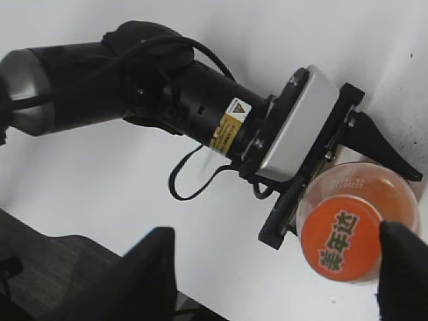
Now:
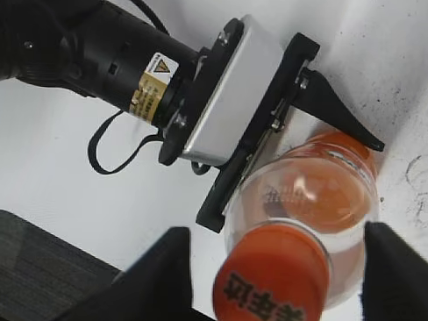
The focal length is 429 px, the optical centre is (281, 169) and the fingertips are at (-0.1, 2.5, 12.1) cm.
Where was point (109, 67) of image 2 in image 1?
[198, 109]
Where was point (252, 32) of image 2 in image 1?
[315, 77]
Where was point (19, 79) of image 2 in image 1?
[126, 119]
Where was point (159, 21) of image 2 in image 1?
[231, 76]
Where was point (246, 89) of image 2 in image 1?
[310, 120]
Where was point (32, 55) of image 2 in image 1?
[140, 99]
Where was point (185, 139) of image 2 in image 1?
[262, 158]
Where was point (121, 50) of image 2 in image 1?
[208, 96]
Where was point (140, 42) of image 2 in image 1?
[222, 90]
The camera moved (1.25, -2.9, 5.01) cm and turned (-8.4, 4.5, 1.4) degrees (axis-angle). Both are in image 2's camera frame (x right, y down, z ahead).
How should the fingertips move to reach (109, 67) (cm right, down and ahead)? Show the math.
In image 1: (198, 109)
Lens distortion: small
With the camera's turn undone = (198, 109) rotated by (8.4, -4.5, -1.4) degrees = (157, 44)
Disparity in x = 157 − 109 = 48 px
Pixels from centre = 157 − 281 = -124 px
Depth = (focal length × move right − pixels from centre × move ahead) / disparity = (429 × 1.25 − (-124) × 5.01) / 48 = (536.25 − (-621.24)) / 48 = 1157.49 / 48 = 24.1 cm
Right of the camera = (x − centre x) × depth / focal length = (109 − 281) × 24.1 / 429 = -9.7 cm
Down from the camera = (y − centre y) × depth / focal length = (67 − 169) × 24.1 / 429 = -5.7 cm
From the fingertips = (right, down, depth) − fingertips = (-9.7, -5.7, 24.1) − (-0.1, 2.5, 12.1) = (-9.6, -8.2, 12.0) cm
If I closed now, would that point be between the fingertips? no
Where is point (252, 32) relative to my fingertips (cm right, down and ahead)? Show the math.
In image 1: (315, 77)
Lens distortion: small
With the camera's turn undone = (315, 77) rotated by (8.4, -4.5, -1.4) degrees = (279, 9)
Disparity in x = 279 − 252 = 27 px
Pixels from centre = 279 − 281 = -2 px
Depth = (focal length × move right − pixels from centre × move ahead) / disparity = (429 × 1.25 − (-2) × 5.01) / 27 = (536.25 − (-10.02)) / 27 = 546.27 / 27 = 20.2 cm
Right of the camera = (x − centre x) × depth / focal length = (252 − 281) × 20.2 / 429 = -1.4 cm
Down from the camera = (y − centre y) × depth / focal length = (32 − 169) × 20.2 / 429 = -6.5 cm
From the fingertips = (right, down, depth) − fingertips = (-1.4, -6.5, 20.2) − (-0.1, 2.5, 12.1) = (-1.3, -9.0, 8.1) cm
If I closed now, would that point be between the fingertips? no
